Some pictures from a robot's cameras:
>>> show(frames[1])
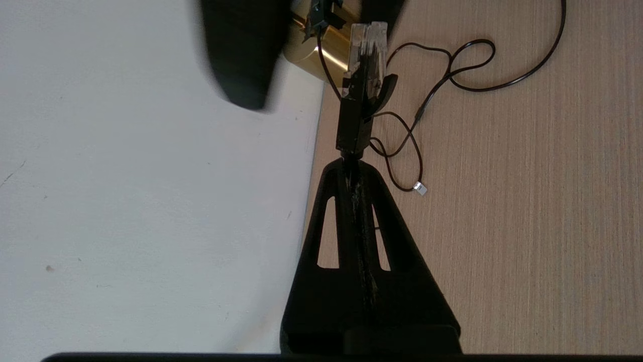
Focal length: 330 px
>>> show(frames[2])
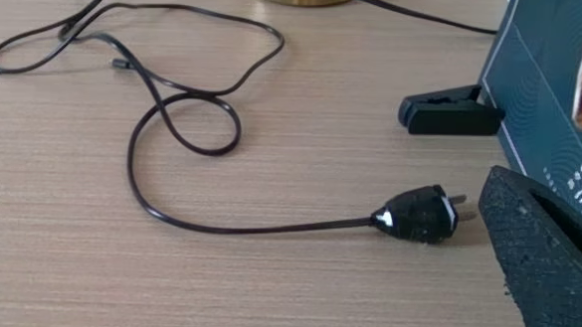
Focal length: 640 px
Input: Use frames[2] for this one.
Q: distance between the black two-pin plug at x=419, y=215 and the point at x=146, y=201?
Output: approximately 155 millimetres
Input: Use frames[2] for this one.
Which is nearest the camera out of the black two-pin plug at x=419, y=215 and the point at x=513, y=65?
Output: the black two-pin plug at x=419, y=215
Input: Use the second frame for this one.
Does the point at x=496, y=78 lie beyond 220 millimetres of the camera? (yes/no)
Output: yes
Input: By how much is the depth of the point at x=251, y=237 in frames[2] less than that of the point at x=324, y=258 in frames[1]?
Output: 168 millimetres
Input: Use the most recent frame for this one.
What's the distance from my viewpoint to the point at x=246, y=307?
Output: approximately 328 millimetres
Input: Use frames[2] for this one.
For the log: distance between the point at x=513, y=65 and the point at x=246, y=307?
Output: approximately 236 millimetres
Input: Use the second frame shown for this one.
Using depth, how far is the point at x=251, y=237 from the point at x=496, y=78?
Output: approximately 208 millimetres
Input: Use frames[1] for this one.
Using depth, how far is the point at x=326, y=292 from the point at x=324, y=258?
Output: approximately 464 millimetres
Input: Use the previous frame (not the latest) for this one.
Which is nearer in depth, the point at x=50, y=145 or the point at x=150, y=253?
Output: the point at x=50, y=145
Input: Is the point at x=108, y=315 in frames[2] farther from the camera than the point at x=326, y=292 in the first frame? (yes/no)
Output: yes
